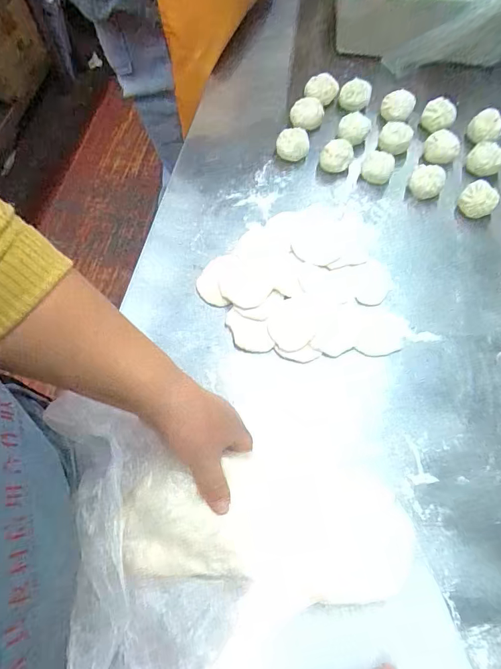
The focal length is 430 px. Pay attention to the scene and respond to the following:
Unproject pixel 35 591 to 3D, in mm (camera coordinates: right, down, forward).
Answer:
(-107, 128, 212)

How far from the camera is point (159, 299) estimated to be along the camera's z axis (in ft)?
1.569

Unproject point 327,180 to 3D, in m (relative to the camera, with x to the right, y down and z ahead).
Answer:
(0.096, -0.193, 0.536)

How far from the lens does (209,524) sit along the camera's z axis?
1.137 feet

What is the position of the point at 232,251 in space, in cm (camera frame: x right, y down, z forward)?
(-2.1, -9.7, 50.1)

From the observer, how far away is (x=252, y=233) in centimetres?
51.2

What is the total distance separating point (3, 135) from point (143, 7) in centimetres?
127.0

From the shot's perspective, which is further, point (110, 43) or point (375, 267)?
point (110, 43)

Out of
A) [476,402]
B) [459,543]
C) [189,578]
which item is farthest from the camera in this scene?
[476,402]

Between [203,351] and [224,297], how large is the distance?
0.211 feet

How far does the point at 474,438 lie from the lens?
423 millimetres

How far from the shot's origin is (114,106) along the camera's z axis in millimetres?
1464

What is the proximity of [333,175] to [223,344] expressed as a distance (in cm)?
26.1

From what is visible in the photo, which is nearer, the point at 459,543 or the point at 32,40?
the point at 459,543

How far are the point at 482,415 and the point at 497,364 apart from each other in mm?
60

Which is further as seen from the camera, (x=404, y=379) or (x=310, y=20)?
(x=310, y=20)

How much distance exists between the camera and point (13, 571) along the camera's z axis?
0.644 feet

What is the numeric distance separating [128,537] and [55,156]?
62.80 inches

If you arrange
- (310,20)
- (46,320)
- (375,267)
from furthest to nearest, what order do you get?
(310,20) → (375,267) → (46,320)

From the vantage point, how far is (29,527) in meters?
0.218

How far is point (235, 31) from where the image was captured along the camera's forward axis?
0.601 meters

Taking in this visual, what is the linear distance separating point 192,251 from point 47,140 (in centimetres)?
136.1

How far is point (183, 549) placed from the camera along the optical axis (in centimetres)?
34.9
